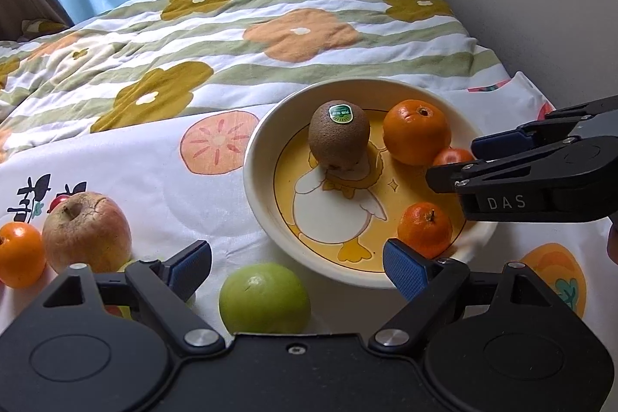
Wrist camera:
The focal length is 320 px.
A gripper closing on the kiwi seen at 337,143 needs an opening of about five centimetres.
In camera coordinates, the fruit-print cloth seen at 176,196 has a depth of twenty-six centimetres.
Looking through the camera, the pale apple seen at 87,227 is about eighteen centimetres away.
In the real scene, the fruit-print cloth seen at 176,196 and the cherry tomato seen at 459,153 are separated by twenty-three centimetres, point to point.
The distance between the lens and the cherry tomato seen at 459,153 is twenty-two centimetres.
